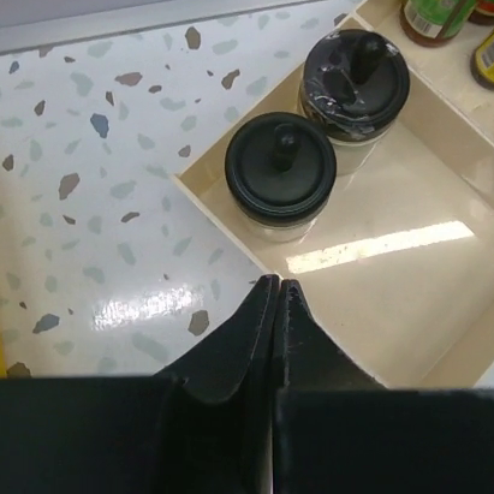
Looking at the picture, what's the actual width of the shaker jar near [355, 85]?
(a) 5.9cm
(b) 9.9cm
(c) 3.6cm

a

What's the black knobbed lid near [280, 158]'s width?
(a) 6.0cm
(b) 12.7cm

a

If you measured from the camera, would the black knobbed lid near [280, 158] or the pale wooden divided box near [435, 250] be closer?
(a) the black knobbed lid
(b) the pale wooden divided box

a

